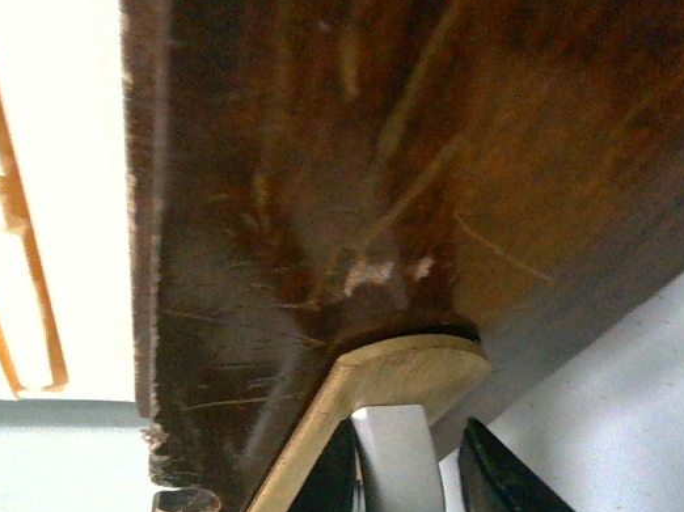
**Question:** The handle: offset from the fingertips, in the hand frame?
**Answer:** Right by 0.0 inches, down by 0.1 inches, back by 0.6 inches.

